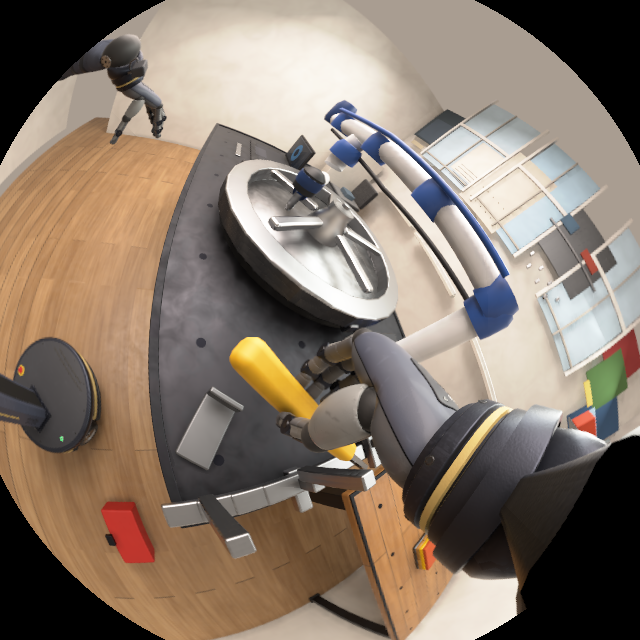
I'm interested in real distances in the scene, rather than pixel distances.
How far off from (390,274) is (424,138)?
311.6 cm

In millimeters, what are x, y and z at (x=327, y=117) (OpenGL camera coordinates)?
(47, 1270, -916)

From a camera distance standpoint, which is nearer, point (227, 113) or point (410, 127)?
point (227, 113)

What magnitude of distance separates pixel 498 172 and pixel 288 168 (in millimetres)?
2607

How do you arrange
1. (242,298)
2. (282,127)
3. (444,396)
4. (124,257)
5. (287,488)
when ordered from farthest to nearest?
(282,127)
(124,257)
(242,298)
(287,488)
(444,396)

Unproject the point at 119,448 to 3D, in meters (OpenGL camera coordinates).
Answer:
(-1.040, -0.667, -0.611)

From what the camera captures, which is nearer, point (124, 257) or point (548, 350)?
point (124, 257)

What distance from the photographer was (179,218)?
550mm

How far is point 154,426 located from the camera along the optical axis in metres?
0.295

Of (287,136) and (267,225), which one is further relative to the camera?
(287,136)

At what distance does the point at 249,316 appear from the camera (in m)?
0.584

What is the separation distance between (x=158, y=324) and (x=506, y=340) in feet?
8.829

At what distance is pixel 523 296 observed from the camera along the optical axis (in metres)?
1.534

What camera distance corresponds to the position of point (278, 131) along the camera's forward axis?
2.220m

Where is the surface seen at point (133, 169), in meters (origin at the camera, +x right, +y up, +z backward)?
(-1.998, 1.613, -1.246)

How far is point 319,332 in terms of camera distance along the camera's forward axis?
0.739 meters

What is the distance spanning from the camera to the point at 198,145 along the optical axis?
1.999m

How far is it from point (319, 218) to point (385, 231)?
8.302 ft

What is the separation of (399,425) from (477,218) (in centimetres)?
293.3

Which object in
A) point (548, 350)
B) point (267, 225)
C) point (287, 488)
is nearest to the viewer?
point (287, 488)

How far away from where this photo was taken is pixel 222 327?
514mm

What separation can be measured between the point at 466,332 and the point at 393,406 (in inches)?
27.11

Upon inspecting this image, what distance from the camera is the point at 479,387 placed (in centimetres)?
184.5
